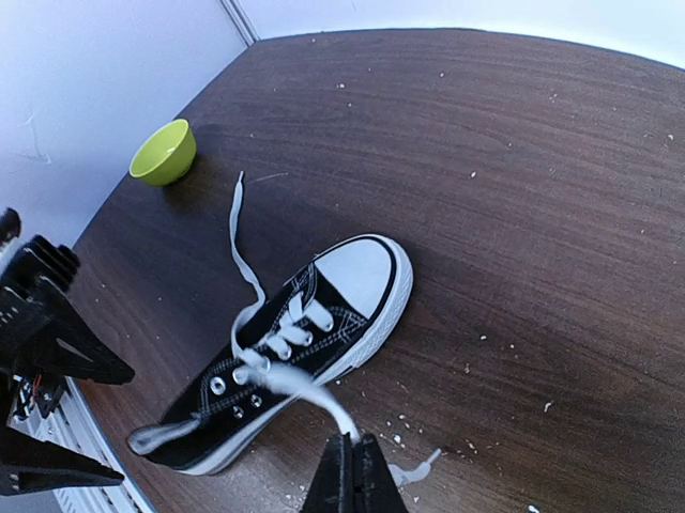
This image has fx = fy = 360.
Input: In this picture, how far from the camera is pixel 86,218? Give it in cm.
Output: roughly 58 centimetres
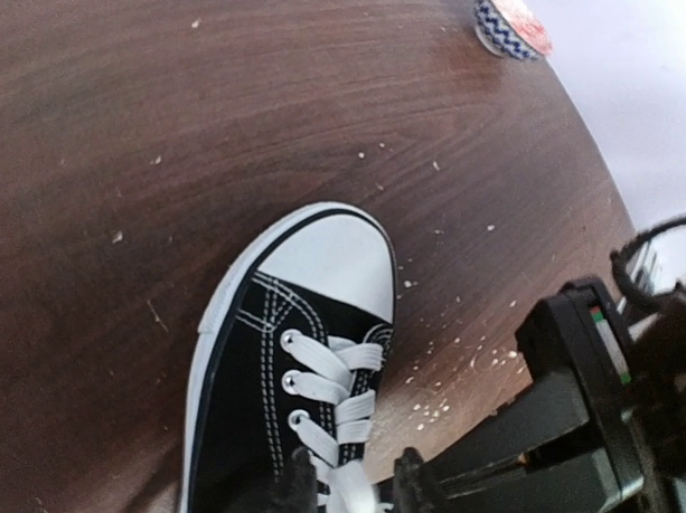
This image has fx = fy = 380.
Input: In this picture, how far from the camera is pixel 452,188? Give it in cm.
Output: roughly 28 centimetres
